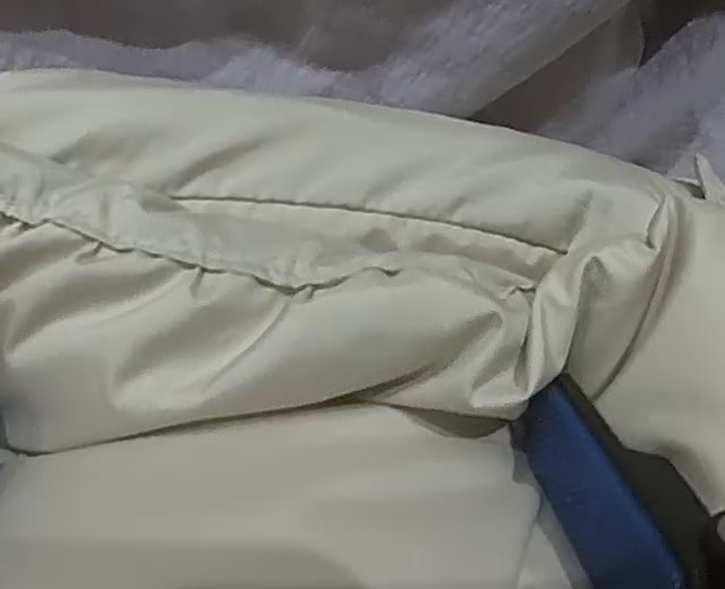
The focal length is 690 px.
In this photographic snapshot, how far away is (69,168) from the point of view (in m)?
0.097

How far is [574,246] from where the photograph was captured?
0.377ft

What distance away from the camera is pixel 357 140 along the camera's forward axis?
11.1 centimetres

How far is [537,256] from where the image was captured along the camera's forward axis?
0.371 ft

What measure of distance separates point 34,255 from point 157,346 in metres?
0.023

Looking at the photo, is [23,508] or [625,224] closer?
[23,508]

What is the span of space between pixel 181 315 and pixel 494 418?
5.5 centimetres

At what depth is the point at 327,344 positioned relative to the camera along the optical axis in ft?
0.331

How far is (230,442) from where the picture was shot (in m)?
0.106

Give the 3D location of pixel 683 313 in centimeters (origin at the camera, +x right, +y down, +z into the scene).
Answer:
(5.9, 0.5, 11.7)

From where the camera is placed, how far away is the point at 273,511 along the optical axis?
0.100 m

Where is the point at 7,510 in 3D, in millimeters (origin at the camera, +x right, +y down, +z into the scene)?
(-54, 36, 94)

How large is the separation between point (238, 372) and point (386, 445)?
0.027 m

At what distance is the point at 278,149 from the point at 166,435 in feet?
0.162

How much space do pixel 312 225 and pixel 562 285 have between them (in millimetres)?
42

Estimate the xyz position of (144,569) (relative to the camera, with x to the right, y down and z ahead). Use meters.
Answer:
(-0.030, 0.041, 0.092)

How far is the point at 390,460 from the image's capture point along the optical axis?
0.356 ft

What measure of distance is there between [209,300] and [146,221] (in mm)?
15

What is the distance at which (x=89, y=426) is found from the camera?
102 mm
